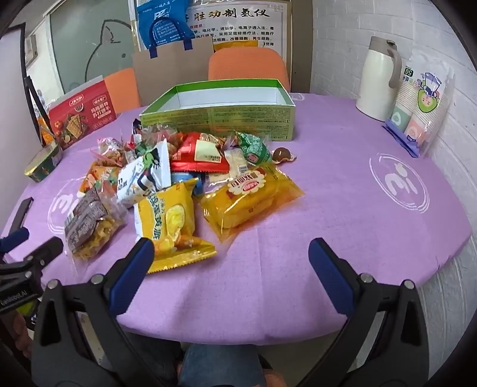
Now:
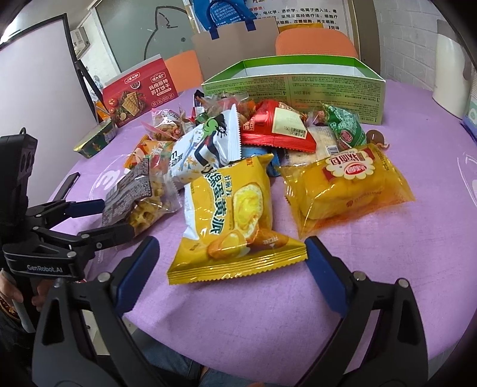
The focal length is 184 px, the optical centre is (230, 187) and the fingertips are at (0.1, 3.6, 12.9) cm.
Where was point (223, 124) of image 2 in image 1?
[157, 157]
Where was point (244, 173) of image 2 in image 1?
[173, 196]
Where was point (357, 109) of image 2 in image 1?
[269, 130]
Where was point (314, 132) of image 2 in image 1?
[229, 155]
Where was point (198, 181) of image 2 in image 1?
[143, 202]
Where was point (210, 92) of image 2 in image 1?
[146, 122]
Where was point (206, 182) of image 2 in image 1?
[148, 202]
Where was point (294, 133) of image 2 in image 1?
[211, 159]
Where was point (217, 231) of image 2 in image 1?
[157, 237]
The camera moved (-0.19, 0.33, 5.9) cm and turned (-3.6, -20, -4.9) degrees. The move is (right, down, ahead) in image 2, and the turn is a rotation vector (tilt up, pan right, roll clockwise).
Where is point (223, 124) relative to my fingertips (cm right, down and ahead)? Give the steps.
In image 1: (157, 157)
Lens distortion: small
Without the rotation = (157, 157) rotated by (3.6, 20, 4.9) degrees = (227, 144)
Shift in y = 144 - 124 = 20 px
Pixels from centre = 144 - 187 = -43 px
Depth = (focal length * move down - pixels from centre * move ahead) / shift = (184 * 0.33 - (-43) * 5.9) / 20 = (60.72 - (-253.7)) / 20 = 314.42 / 20 = 15.7 cm
Right of the camera: about -0.6 cm
Down from the camera: about -5.7 cm
Offset = (right, down, depth) - fingertips = (-0.6, -5.7, 15.7) - (0.1, 3.6, 12.9) = (-0.7, -9.3, 2.8) cm
Is that point where the fingertips would close? no
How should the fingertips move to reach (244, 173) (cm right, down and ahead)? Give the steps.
In image 1: (173, 196)
Lens distortion: small
Without the rotation = (173, 196) rotated by (3.6, 20, 4.9) degrees = (239, 182)
Shift in y = 182 - 173 = 9 px, too small to triangulate
Depth by eye: about 12.0 cm
Right of the camera = (x - centre x) * depth / focal length = (244 - 230) * 12.0 / 184 = 0.9 cm
Down from the camera = (y - centre y) * depth / focal length = (173 - 187) * 12.0 / 184 = -0.9 cm
Offset = (right, down, depth) - fingertips = (0.9, -0.9, 12.0) - (0.1, 3.6, 12.9) = (0.8, -4.5, -0.9) cm
Is that point where the fingertips would close? no
